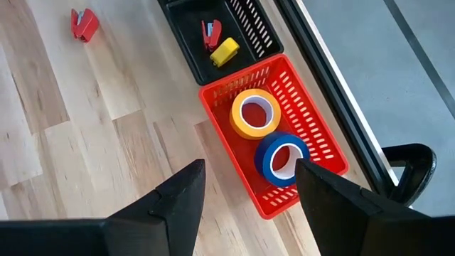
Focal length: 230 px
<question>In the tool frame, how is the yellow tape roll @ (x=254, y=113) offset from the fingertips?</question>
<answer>Right 20 mm / down 34 mm / forward 197 mm</answer>
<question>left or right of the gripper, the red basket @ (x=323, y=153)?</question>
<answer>Right</answer>
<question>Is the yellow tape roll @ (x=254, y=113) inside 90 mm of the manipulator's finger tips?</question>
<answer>No</answer>
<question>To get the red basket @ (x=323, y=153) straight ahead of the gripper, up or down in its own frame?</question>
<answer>Down</answer>
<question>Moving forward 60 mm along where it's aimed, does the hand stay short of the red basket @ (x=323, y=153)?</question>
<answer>Yes</answer>
